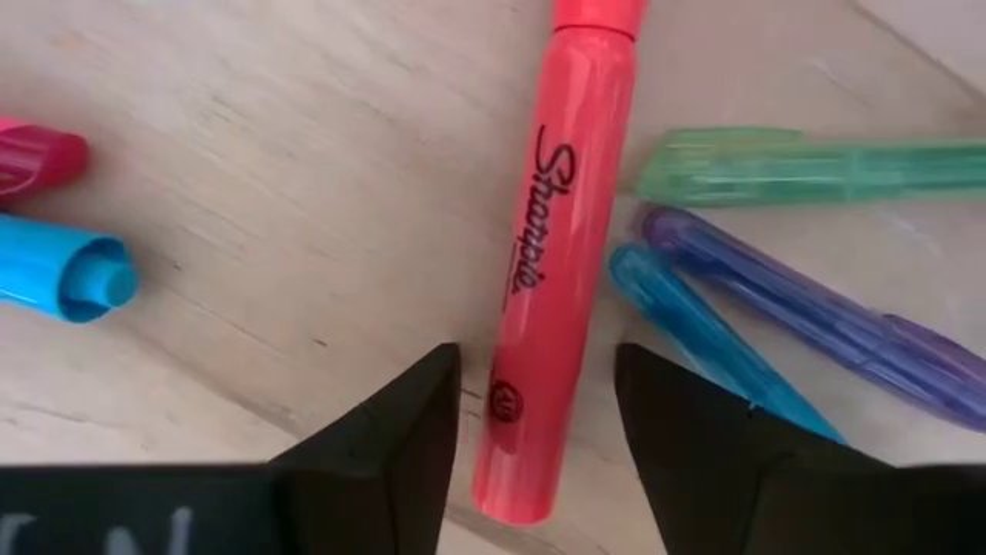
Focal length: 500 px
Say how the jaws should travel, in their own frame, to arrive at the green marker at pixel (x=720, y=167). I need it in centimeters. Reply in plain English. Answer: 3.4 centimetres right, 4.3 centimetres up and 0.3 centimetres forward from the fingertips.
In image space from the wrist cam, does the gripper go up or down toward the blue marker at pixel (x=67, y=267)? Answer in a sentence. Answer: Nudge it up.
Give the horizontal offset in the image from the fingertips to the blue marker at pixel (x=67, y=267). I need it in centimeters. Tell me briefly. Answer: 9.1 centimetres left, more or less.
